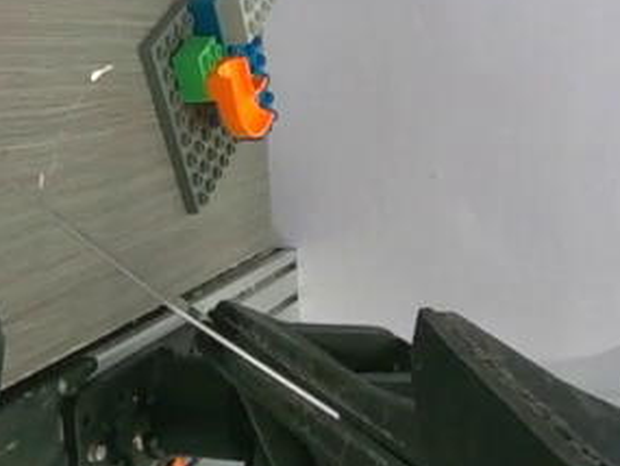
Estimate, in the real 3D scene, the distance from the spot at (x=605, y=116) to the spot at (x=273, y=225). 29.5 cm
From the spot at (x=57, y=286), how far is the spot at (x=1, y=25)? 13.9 cm
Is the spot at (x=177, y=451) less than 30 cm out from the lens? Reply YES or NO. NO
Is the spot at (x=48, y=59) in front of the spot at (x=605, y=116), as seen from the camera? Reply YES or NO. YES
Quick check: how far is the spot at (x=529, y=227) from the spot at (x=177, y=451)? 37.4 cm
